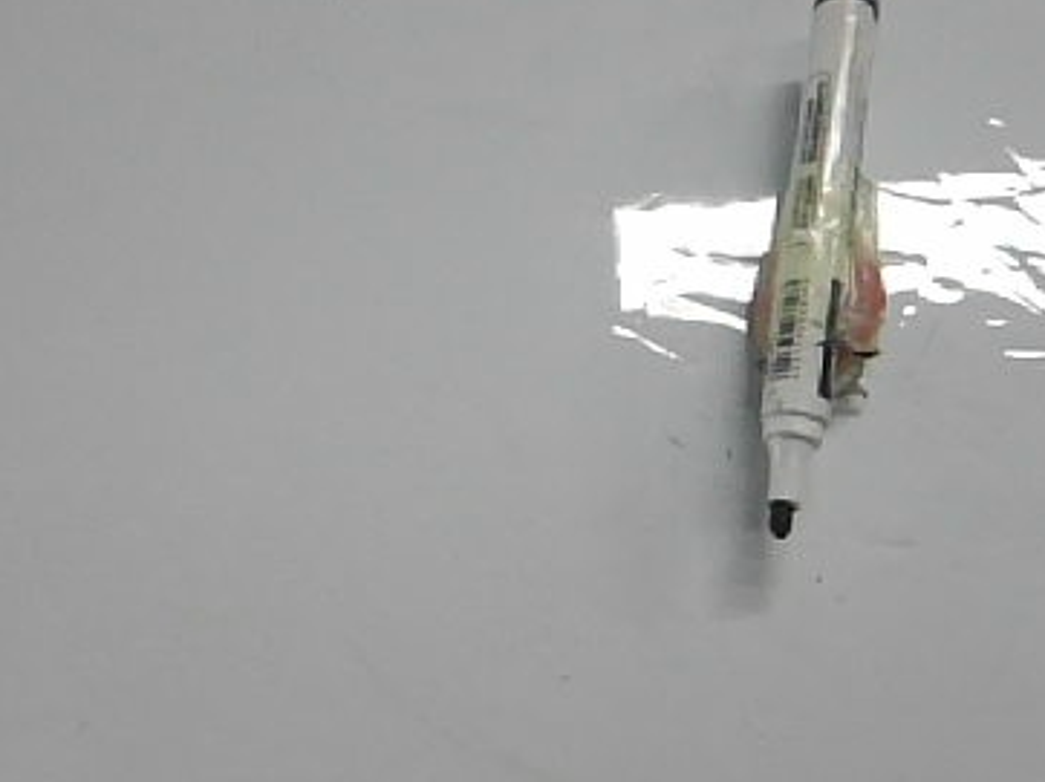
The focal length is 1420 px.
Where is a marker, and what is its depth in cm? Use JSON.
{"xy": [809, 272], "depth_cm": 30.1}
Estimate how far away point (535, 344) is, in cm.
32.3
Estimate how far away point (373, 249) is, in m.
0.330
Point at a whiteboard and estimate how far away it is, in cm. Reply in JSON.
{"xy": [206, 471], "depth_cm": 31.3}
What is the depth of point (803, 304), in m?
0.299
